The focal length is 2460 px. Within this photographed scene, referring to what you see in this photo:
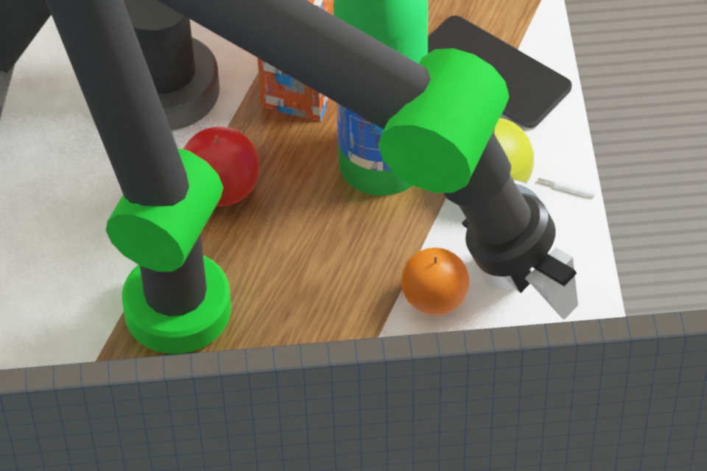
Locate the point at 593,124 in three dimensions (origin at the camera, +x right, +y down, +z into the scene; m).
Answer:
(0.325, -0.150, 3.333)

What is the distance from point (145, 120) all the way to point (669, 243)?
1.25m

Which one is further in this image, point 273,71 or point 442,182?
point 273,71

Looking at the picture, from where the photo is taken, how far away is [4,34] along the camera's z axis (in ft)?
7.76

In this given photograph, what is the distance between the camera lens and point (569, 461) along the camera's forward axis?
71.48 inches

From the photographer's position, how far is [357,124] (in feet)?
7.74

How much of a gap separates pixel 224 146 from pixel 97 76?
1.120ft

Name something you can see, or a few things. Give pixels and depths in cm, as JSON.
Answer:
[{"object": "phone", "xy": [514, 66], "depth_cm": 252.6}]

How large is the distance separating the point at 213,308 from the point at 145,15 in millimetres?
294

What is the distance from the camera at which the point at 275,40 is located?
1.92 m

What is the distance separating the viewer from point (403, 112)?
1906 millimetres

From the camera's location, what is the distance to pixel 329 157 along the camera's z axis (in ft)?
8.10

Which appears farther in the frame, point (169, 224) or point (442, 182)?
point (169, 224)

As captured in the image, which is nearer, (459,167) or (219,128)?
(459,167)

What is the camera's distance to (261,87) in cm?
248.3

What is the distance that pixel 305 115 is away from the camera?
2496 millimetres

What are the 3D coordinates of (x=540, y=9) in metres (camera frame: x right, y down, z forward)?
(0.197, -0.238, 2.587)

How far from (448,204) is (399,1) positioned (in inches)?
10.59
